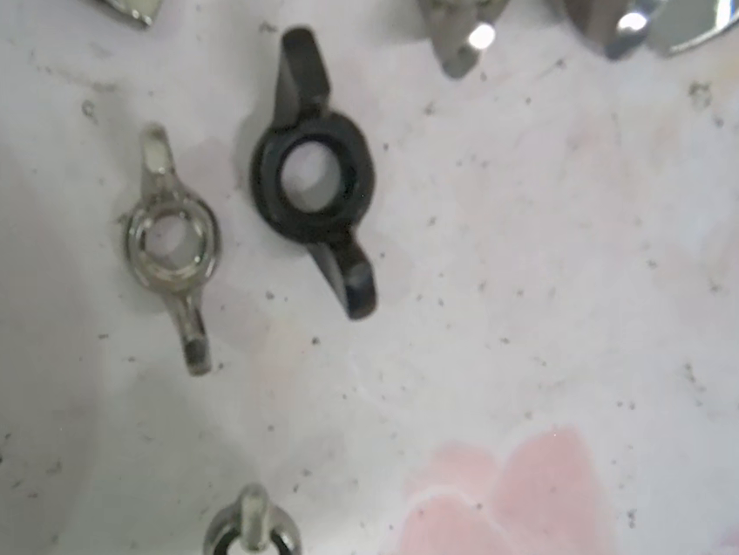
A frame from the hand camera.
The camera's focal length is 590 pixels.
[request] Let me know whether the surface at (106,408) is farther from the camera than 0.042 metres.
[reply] yes
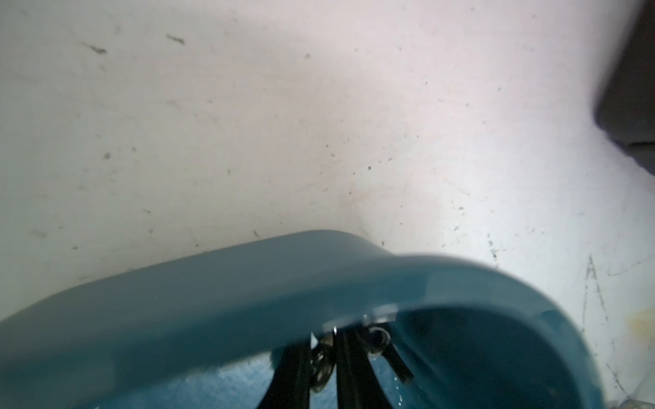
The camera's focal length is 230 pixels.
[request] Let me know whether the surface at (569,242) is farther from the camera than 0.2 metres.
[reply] no
